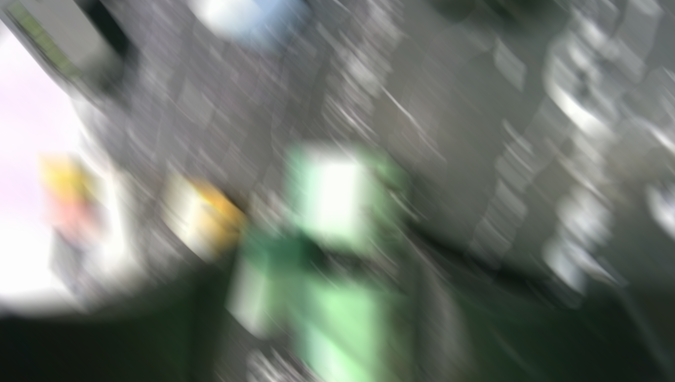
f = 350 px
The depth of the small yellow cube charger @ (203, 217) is 237 mm.
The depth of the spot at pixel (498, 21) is 132 mm.
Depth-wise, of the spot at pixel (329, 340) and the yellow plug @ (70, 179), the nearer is the spot at pixel (329, 340).
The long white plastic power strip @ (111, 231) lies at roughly 400 mm from the camera.
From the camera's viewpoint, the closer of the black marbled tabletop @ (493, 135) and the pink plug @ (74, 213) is the black marbled tabletop.
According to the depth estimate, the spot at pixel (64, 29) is 216 mm from the camera.
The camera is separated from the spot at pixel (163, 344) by 74 mm.
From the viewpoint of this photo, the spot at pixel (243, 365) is 240 mm away.
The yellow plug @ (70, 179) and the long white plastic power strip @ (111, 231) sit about 82 mm from each other.
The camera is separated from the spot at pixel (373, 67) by 172 mm.
